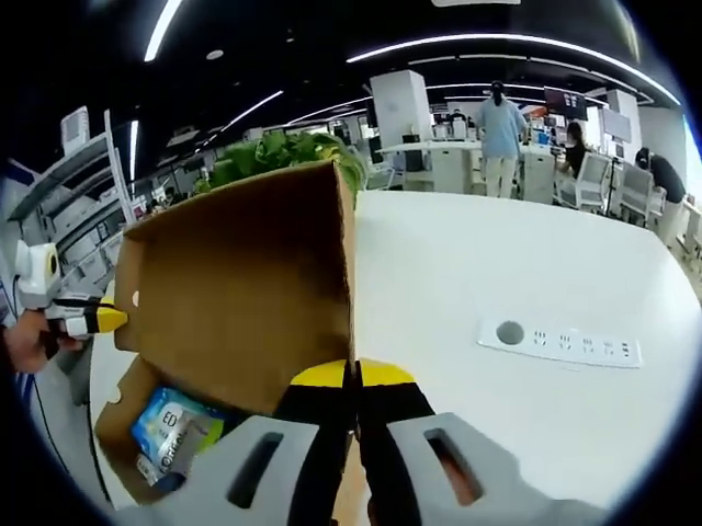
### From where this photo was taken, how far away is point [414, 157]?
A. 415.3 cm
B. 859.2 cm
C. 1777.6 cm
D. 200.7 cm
A

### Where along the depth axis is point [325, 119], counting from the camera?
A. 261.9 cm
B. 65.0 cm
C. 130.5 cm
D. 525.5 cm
D

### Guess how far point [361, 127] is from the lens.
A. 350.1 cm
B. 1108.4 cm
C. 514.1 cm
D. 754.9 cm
C

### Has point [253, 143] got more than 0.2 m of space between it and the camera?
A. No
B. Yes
B

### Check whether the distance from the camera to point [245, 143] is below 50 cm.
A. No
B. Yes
B

